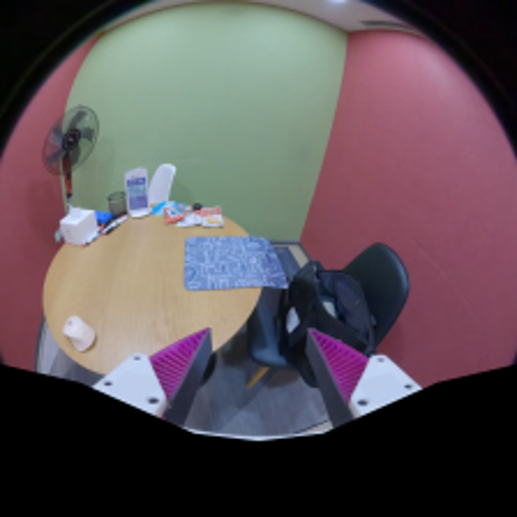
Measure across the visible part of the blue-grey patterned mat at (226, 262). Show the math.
Physical size ≈ 29.7 cm
Edge pixels: (184, 264), (279, 261)
Size in the image = √((279 - 184)² + (264 - 261)²) = 95 px
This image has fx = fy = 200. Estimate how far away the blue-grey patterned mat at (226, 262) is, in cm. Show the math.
Depth = focal length × physical size / size in the image = 200 × 29.7 / 95 = 62.5 cm
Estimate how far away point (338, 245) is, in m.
1.56
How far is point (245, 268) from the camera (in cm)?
59.4
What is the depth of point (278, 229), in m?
1.99
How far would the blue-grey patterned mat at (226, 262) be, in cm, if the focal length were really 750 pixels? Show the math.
Depth = focal length × physical size / size in the image = 750 × 29.7 / 95 = 234.5 cm
